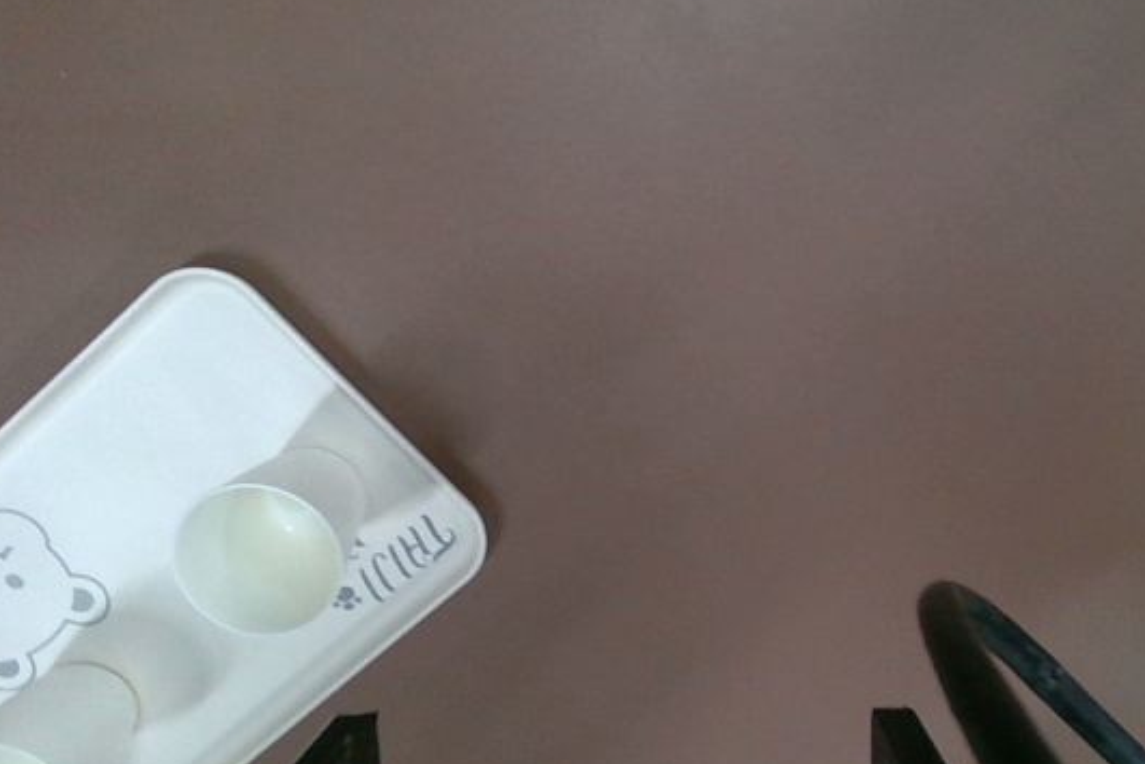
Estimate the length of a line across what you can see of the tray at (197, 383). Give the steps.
Physical span ~ 22.0 cm
Edge pixels: (37, 395), (316, 704)
Span in pixels = sqrt((316 - 37)**2 + (704 - 395)**2) = 416 px
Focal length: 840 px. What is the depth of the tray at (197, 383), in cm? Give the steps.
Distance = focal length * physical span / span in pixels = 840 * 22.0 / 416 = 44.4 cm
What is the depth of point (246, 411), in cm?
43.3
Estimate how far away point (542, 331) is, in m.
0.441
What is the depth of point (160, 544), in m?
0.450
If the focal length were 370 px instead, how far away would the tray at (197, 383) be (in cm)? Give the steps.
Distance = focal length * physical span / span in pixels = 370 * 22.0 / 416 = 19.6 cm
